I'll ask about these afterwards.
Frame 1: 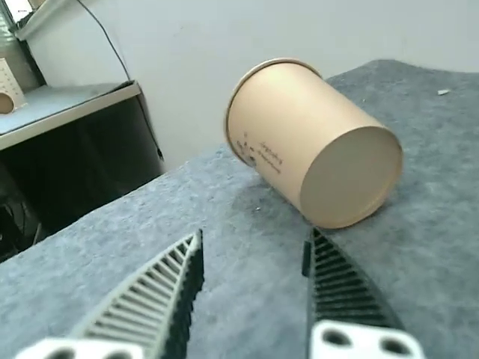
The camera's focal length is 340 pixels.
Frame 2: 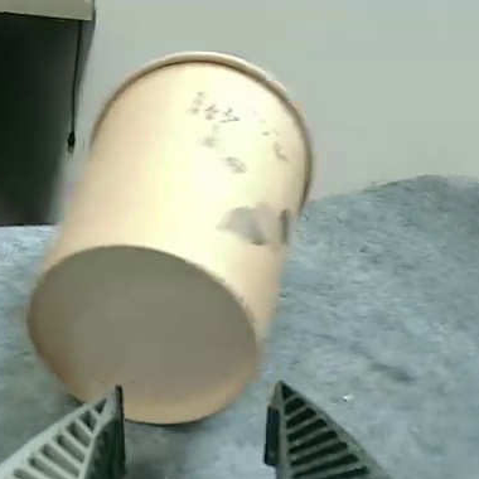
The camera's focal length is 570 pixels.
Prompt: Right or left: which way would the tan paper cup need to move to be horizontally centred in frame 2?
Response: Right

